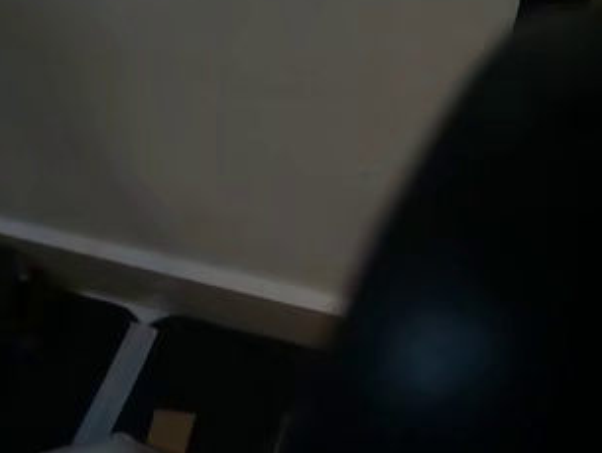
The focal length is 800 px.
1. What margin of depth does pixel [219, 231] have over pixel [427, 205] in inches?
Close to 19.5 inches.
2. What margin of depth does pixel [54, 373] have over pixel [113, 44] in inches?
Close to 10.2 inches.
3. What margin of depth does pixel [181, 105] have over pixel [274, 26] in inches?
Close to 3.3 inches.
